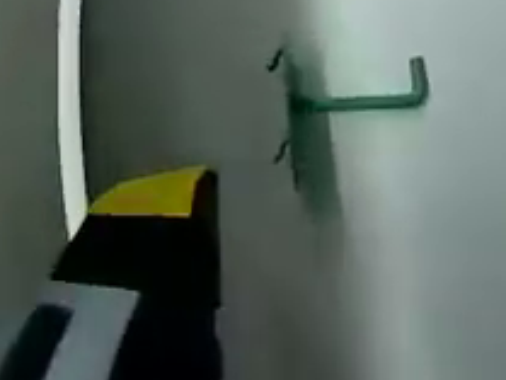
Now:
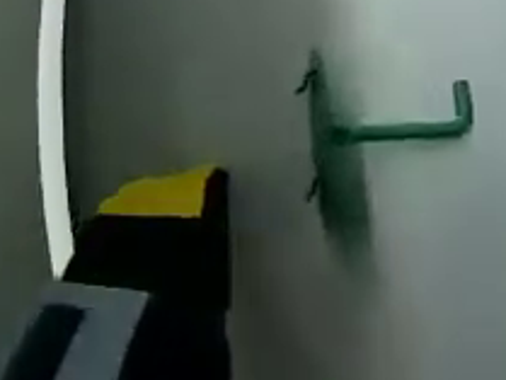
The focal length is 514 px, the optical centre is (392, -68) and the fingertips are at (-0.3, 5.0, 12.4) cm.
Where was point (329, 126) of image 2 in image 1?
[296, 97]
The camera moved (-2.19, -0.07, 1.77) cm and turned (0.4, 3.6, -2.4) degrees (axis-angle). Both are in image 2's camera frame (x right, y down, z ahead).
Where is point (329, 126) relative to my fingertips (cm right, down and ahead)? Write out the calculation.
Same point in image 1: (296, 97)
Lens distortion: large, but it has little effect on this depth
With the camera's turn undone = (296, 97) rotated by (-0.4, -3.6, 2.4) degrees = (255, 98)
Shift in x = 255 − 329 = -74 px
Pixels from centre = 255 − 392 = -137 px
Depth = (focal length × move right − pixels from centre × move ahead) ÷ shift = (514 × (-2.19) − (-137) × 1.77) ÷ (-74) = (-1125.66 − (-242.49)) ÷ (-74) = -883.17 ÷ (-74) = 11.9 cm
Right of the camera ≈ -1.5 cm
Down from the camera ≈ 4.8 cm
Offset = (right, down, depth) − fingertips = (-1.5, 4.8, 11.9) − (-0.3, 5.0, 12.4) = (-1.2, -0.2, -0.5) cm
Would the fingertips close on that exact spot? yes
